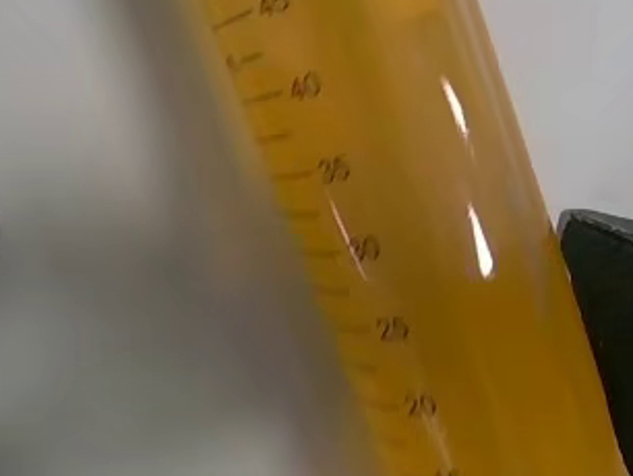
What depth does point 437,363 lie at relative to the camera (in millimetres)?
92

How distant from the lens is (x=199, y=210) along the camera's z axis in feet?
0.338

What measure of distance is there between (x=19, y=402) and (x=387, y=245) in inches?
1.93

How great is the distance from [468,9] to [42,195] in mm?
54

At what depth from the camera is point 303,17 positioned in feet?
0.276

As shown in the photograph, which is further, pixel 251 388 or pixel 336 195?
pixel 251 388

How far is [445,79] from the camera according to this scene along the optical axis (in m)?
0.085

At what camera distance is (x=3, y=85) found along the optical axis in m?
0.094

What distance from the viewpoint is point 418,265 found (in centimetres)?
8.8

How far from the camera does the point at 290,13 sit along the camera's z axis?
0.085 meters

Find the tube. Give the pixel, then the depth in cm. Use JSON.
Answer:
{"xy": [410, 272], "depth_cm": 8.9}

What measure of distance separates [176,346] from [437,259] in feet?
0.119

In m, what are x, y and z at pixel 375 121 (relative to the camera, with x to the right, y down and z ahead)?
(0.006, -0.012, 0.084)

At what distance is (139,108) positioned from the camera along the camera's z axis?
0.099m

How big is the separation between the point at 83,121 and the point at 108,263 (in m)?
0.018

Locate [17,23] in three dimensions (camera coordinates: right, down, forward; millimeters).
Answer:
(-36, -26, 93)
